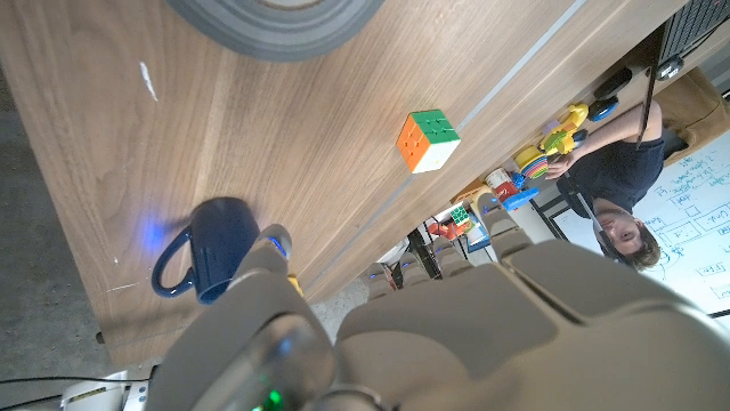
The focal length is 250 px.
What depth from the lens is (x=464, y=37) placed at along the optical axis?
276 millimetres

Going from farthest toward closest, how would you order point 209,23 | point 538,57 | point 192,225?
point 538,57
point 192,225
point 209,23

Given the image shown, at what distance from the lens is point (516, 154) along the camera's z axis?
80.2 cm

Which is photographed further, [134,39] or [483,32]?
[483,32]

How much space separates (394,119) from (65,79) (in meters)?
0.29

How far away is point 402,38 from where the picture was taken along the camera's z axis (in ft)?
0.81

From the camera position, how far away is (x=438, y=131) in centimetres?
33.7

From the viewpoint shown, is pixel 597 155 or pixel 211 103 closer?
pixel 211 103

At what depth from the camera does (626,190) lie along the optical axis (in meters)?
1.10

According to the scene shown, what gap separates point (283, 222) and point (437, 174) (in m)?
0.33

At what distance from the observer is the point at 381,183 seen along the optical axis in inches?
18.61

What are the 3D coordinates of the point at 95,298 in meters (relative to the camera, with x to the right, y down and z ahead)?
(-0.420, 0.114, 0.392)

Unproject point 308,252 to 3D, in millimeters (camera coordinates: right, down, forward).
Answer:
(-137, 76, 602)

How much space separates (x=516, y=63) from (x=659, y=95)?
1161mm

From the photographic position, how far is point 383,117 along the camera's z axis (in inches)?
12.87

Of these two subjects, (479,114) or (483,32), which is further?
(479,114)

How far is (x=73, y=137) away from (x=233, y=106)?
4.64 inches

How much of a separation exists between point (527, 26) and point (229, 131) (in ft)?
1.17

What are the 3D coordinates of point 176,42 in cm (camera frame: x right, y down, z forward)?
(-13.2, -11.2, 17.6)

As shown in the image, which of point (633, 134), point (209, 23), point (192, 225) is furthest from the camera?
point (633, 134)

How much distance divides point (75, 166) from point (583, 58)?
26.00 inches

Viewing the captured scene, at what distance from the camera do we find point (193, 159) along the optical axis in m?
0.26

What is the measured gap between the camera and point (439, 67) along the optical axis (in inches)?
11.71
